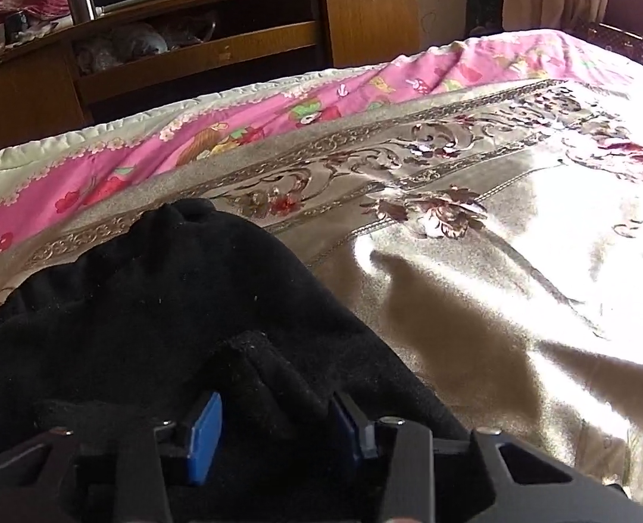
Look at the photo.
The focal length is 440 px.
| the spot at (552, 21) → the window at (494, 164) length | Window not found. |
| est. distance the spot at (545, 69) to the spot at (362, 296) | 0.709 metres. |
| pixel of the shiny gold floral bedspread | (545, 252) |
